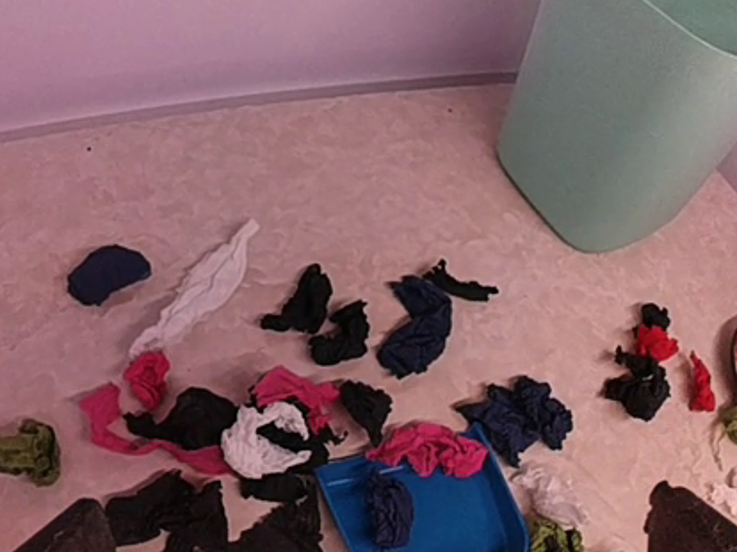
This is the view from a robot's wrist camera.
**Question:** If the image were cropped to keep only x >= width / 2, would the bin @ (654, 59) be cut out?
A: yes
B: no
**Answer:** B

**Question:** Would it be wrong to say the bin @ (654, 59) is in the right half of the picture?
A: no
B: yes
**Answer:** A

